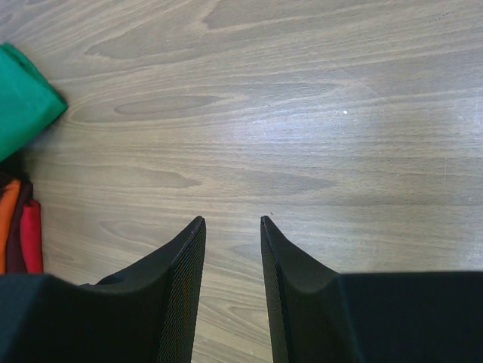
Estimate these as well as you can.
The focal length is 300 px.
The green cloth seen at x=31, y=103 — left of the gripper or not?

yes

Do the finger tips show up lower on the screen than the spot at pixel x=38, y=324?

no

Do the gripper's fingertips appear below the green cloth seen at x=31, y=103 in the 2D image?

yes

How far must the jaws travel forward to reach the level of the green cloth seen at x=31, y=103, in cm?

approximately 26.5 cm

